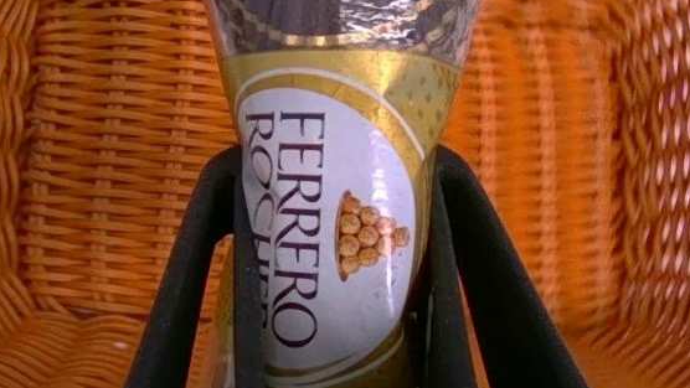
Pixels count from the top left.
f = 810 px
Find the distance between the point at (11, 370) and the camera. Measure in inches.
Roughly 9.0 in from the viewpoint.
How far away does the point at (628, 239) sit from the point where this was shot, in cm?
The depth is 31.4 cm.
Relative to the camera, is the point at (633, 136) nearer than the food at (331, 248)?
nope
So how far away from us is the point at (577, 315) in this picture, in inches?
12.2 in, roughly.
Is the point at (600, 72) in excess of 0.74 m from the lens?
nope
